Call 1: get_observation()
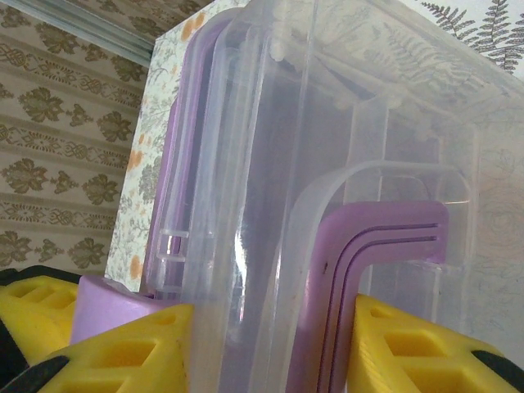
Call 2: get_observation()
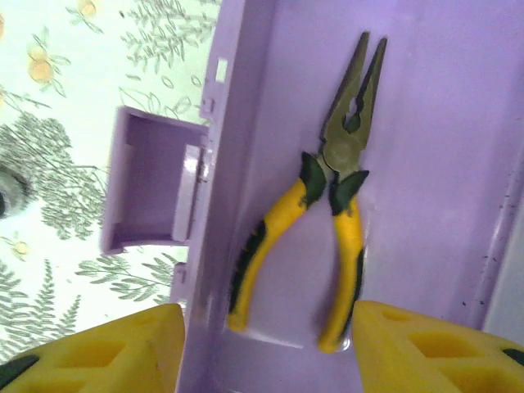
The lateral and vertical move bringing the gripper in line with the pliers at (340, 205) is 3.7 cm to the right and 0.0 cm up.
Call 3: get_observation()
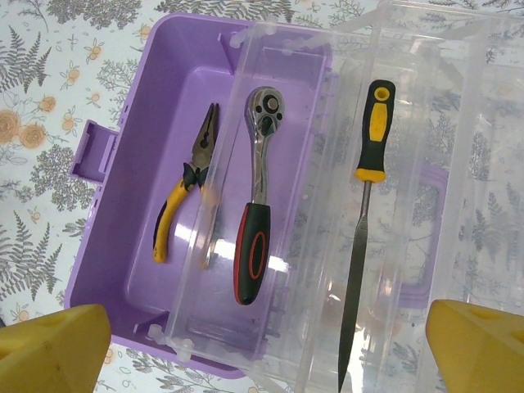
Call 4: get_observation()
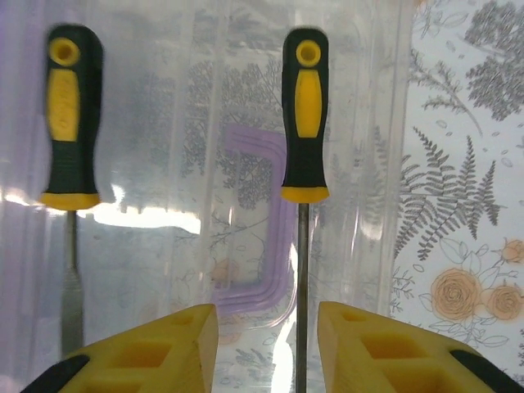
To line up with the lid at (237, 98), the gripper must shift left.
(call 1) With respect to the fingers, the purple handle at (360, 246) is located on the right.
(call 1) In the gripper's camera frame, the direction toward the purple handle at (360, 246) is up.
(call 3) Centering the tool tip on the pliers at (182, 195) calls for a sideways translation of 7.7 cm to the left.
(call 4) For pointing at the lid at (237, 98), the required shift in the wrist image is up.
